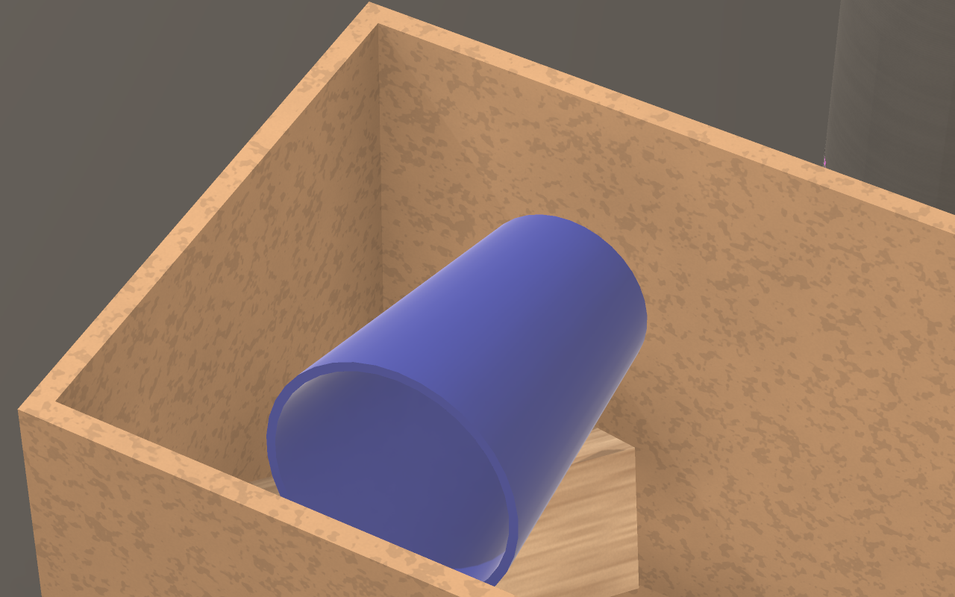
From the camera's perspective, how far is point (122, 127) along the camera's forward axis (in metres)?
1.398

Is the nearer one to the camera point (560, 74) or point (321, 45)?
point (560, 74)

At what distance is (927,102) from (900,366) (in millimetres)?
82

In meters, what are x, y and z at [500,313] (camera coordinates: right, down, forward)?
(0.007, 0.004, 1.023)

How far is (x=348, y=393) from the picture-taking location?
105.3 centimetres

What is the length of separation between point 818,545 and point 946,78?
17.6cm

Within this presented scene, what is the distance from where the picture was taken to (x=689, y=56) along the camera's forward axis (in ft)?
4.691

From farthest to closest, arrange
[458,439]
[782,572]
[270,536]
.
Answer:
[782,572]
[458,439]
[270,536]

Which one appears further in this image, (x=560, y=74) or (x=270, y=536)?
(x=560, y=74)

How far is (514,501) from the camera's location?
99.2cm

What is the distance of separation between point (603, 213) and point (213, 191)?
133 millimetres

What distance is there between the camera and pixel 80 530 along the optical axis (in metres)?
1.018

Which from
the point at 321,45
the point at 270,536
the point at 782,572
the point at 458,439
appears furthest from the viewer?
the point at 321,45

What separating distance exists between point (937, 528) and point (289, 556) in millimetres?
256

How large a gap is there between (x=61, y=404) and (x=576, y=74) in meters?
0.470

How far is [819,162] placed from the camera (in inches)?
54.59

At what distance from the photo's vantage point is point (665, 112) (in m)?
1.082

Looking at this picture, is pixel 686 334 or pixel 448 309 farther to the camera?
pixel 686 334

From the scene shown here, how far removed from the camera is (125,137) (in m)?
1.394

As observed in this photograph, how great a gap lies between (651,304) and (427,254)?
8.4 cm

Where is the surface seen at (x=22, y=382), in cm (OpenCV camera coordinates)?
(-16.8, 3.1, 130.1)

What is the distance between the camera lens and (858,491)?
1142 mm

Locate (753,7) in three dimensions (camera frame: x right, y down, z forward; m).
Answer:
(0.114, -0.120, 1.451)
